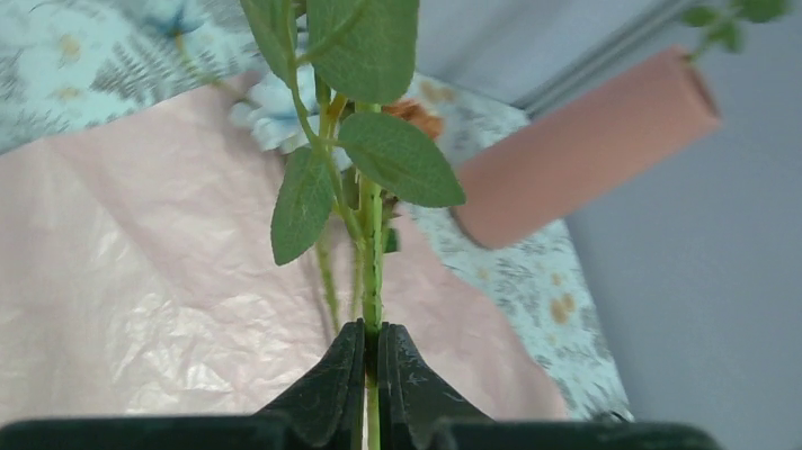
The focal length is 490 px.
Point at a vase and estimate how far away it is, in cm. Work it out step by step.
Location: (587, 147)
Edges: (557, 110), (603, 193)
Span in the image = sqrt((603 - 557)^2 + (193 - 110)^2) = 95 px
True span ≈ 9.9 cm
Depth = focal length * true span / span in the image = 490 * 9.9 / 95 = 51.1 cm
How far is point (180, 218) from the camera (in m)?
0.373
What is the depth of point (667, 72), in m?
0.428
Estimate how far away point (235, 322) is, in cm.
37.0
